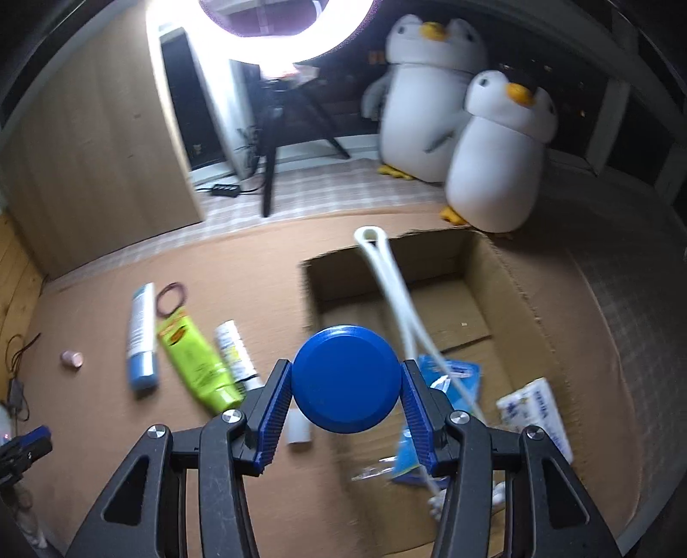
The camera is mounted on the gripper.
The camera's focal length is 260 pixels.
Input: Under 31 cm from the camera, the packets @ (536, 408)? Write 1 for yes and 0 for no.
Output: 1
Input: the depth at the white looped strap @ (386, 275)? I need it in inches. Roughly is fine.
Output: approximately 7 in
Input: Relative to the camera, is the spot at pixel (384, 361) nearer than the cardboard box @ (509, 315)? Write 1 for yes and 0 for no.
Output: 1
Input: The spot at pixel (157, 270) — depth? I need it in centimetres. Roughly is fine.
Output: approximately 32 cm
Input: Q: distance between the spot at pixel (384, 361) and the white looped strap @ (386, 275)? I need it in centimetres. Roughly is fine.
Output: approximately 9 cm
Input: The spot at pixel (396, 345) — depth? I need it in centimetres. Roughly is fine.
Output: approximately 23 cm
